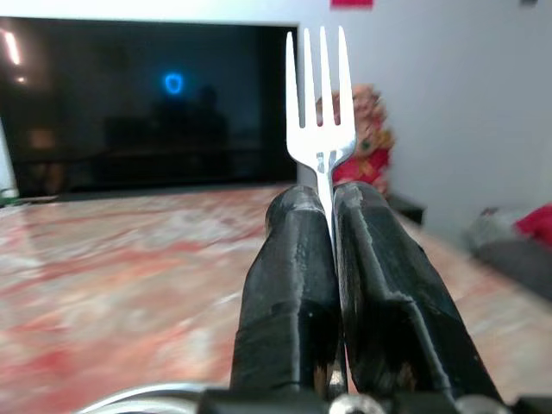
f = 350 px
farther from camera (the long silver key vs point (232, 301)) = can't see any long silver key
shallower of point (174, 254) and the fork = the fork
